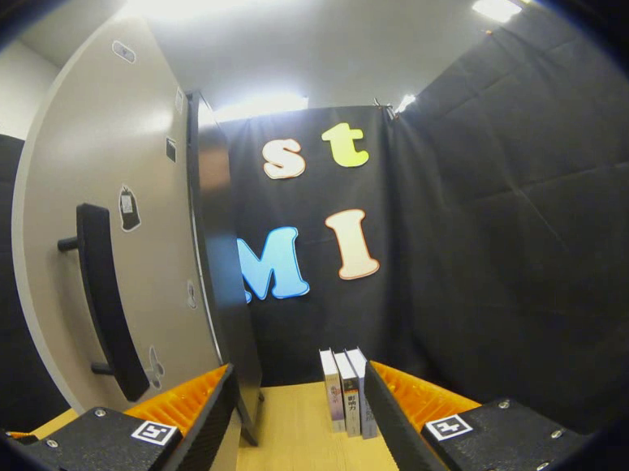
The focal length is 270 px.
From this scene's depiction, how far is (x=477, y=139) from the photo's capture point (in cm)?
68.8

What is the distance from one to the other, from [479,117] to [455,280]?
64.0 cm

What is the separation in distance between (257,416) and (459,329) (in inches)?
28.21

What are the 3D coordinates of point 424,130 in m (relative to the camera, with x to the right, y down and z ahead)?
(0.468, -0.506, 0.939)

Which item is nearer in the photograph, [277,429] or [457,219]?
[277,429]

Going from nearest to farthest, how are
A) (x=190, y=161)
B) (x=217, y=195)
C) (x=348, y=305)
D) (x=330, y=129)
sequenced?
(x=190, y=161), (x=217, y=195), (x=348, y=305), (x=330, y=129)

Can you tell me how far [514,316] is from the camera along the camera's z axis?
547mm

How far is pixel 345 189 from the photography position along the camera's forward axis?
1.099 metres

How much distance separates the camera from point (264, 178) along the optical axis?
3.612 ft

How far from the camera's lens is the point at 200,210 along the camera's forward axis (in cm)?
43.0

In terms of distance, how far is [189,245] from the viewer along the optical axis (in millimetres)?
397

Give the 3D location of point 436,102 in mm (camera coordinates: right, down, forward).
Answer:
(510, -629, 855)

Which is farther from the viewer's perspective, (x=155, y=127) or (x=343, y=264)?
(x=343, y=264)

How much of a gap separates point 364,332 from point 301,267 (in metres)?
0.390

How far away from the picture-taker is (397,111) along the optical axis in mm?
1134

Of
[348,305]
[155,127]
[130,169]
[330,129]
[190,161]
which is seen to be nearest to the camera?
[130,169]

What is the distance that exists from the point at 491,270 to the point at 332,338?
0.645 metres

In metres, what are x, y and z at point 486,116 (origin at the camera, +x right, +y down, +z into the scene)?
(0.576, -0.457, 0.632)

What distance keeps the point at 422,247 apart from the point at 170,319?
89.4cm

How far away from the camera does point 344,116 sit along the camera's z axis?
1239mm

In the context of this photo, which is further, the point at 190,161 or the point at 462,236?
the point at 462,236

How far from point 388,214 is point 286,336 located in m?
0.700

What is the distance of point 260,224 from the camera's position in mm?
1032
